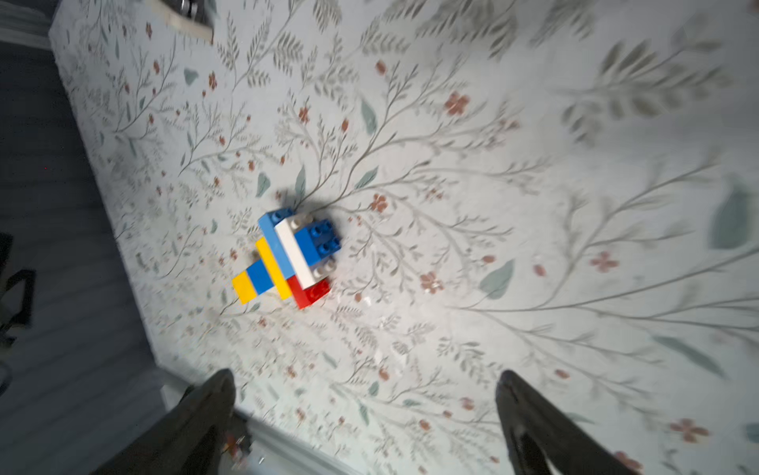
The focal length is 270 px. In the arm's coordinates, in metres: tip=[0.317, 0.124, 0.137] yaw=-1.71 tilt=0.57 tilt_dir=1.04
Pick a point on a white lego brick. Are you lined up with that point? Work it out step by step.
White lego brick: at (309, 276)
Spot straight below the gripper: (457, 263)
Error right in the image ≈ -0.123 m
Error up in the image ≈ -0.026 m
Image right, in the arm's axes = (cos(yaw), sin(yaw)) = (cos(-1.71), sin(-1.71)) = (-0.139, -0.990)
Image up, in the arm's axes = (-sin(yaw), cos(yaw)) = (0.990, -0.139)
Move = error right × image right + error up × image up = -0.123 × (-0.139, -0.990) + (-0.026) × (0.990, -0.139) = (-0.009, 0.125) m
Target = tip + move = (0.317, 0.124) + (-0.009, 0.125) = (0.308, 0.249) m
Length of the move = √((-0.009)² + 0.125²) = 0.125 m
Lined up (within 0.02 m)? 0.125 ≥ 0.02, so no
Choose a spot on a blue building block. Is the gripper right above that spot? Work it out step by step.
Blue building block: at (317, 241)
Spot straight below the gripper: (457, 263)
Error right in the image ≈ -0.120 m
Error up in the image ≈ 0.003 m
Image right, in the arm's axes = (cos(yaw), sin(yaw)) = (cos(-1.71), sin(-1.71)) = (-0.139, -0.990)
Image up, in the arm's axes = (-sin(yaw), cos(yaw)) = (0.990, -0.139)
Move = error right × image right + error up × image up = -0.120 × (-0.139, -0.990) + 0.003 × (0.990, -0.139) = (0.020, 0.118) m
Target = tip + move = (0.317, 0.124) + (0.020, 0.118) = (0.337, 0.242) m
Length of the move = √(0.020² + 0.118²) = 0.120 m
Lined up (within 0.02 m)? 0.120 ≥ 0.02, so no
